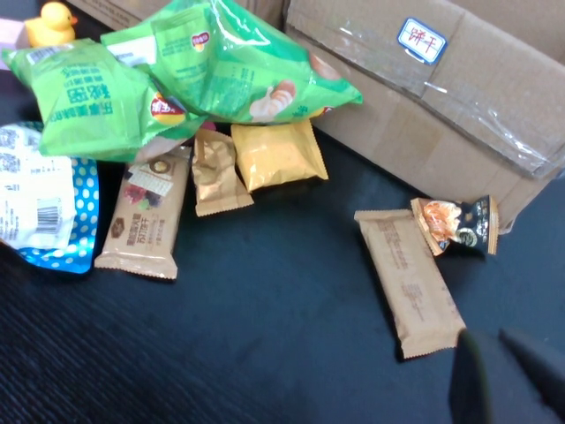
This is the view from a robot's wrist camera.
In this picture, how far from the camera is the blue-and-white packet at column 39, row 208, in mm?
The camera is 396 mm from the blue-and-white packet at column 39, row 208.

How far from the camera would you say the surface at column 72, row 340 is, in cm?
Estimated at 39 cm.

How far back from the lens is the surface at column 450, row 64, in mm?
About 435 mm.

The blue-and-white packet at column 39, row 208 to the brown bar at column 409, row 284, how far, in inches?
Estimated: 12 in.

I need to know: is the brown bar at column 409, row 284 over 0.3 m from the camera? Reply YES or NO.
YES

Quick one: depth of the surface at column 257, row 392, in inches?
Estimated at 16 in.

